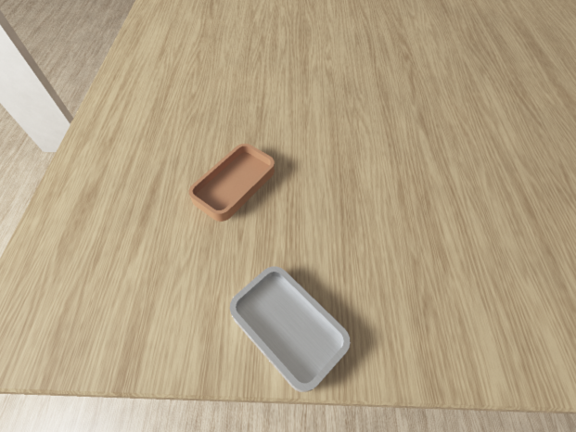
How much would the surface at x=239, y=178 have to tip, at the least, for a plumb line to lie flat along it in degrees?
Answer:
90°
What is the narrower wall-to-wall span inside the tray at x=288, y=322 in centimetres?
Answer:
4.2 centimeters
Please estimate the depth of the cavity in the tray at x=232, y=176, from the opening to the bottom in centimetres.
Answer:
0.9 centimeters
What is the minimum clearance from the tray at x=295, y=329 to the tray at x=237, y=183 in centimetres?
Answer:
6.2 centimeters
